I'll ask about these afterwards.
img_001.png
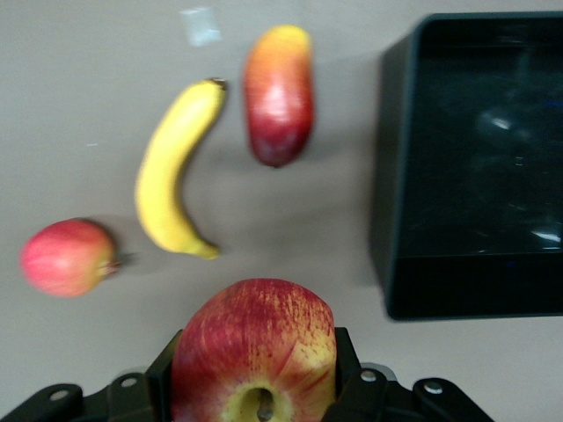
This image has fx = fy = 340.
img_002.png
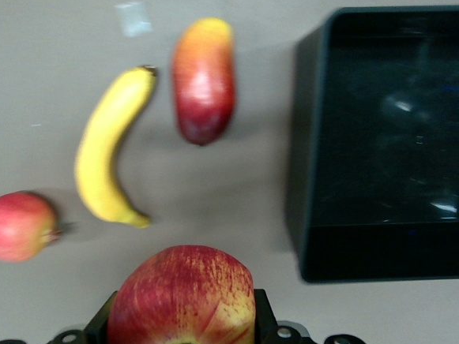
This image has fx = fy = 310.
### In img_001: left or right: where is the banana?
left

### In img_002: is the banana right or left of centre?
left

